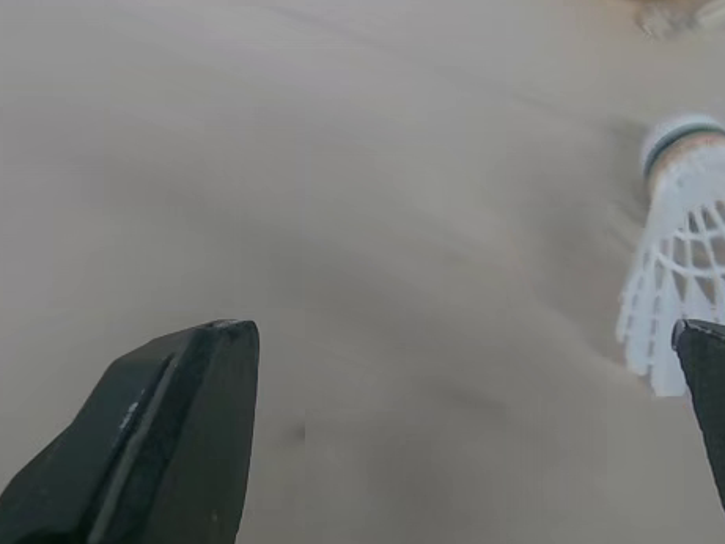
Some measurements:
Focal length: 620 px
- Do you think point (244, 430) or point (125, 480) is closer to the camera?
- Going with point (125, 480).
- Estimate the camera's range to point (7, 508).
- Point (7, 508) sits about 6 cm away.
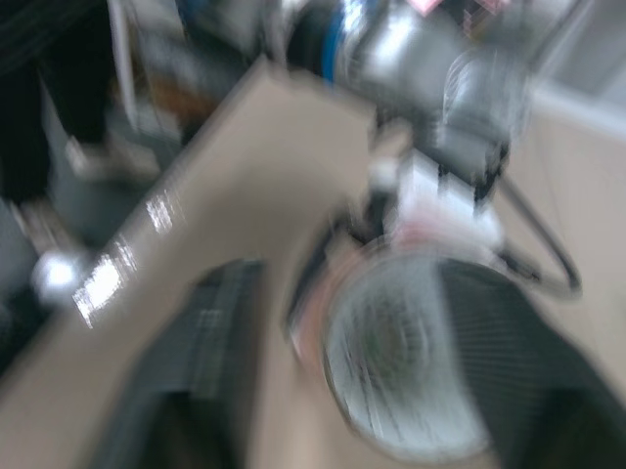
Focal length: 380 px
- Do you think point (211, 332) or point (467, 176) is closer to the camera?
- Going with point (211, 332).
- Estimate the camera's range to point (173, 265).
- Point (173, 265) sits about 27 cm away.
